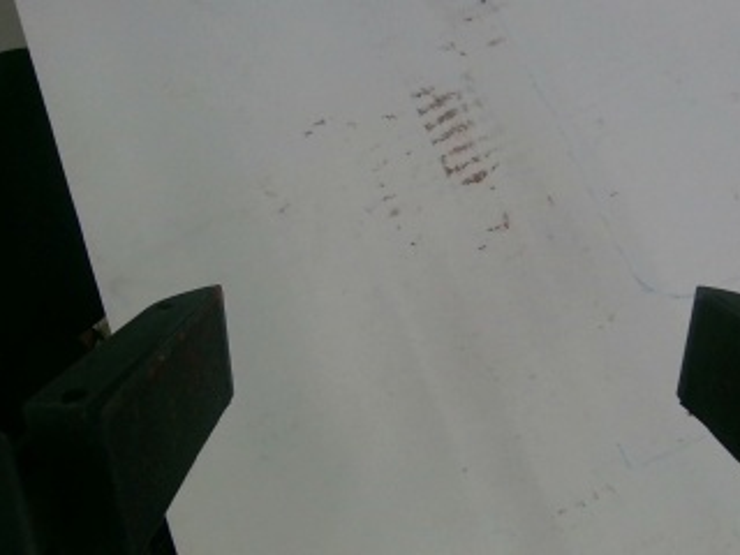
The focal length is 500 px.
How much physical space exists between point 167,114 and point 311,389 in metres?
0.20

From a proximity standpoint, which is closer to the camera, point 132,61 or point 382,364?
point 382,364

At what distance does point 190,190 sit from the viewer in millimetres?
323

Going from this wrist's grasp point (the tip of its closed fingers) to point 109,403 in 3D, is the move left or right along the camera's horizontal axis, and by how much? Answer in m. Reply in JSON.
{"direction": "left", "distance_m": 0.048}

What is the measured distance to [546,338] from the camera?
0.29 metres

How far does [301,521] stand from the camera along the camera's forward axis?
0.28 m

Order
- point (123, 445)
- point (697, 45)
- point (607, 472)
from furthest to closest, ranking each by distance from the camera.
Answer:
1. point (697, 45)
2. point (607, 472)
3. point (123, 445)

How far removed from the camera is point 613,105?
0.31 meters

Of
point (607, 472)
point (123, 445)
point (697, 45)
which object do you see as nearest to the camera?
point (123, 445)

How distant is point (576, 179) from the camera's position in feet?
0.99

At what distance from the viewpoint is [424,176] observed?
0.31m

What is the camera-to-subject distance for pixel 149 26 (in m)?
0.35

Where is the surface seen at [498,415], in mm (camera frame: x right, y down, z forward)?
(74, 79, 282)

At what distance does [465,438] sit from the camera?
0.28 meters

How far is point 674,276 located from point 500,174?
0.12 m

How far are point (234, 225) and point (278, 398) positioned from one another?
0.11 m

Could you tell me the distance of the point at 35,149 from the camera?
1.479 ft

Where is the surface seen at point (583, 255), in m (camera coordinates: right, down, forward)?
(0.129, -0.013, 0.294)

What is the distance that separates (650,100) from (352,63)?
19.4 cm

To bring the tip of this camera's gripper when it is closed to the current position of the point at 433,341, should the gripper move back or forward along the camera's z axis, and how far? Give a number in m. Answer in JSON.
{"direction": "forward", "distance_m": 0.182}

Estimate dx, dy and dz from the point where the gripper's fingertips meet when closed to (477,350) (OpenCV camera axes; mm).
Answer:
(46, 34, 178)

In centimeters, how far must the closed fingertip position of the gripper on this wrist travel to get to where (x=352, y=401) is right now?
19.2

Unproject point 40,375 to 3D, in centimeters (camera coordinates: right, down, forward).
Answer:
(-31.8, 9.5, 50.6)

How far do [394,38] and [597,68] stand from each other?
0.13 metres

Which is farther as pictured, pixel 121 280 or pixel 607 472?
pixel 121 280

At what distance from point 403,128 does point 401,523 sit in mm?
235
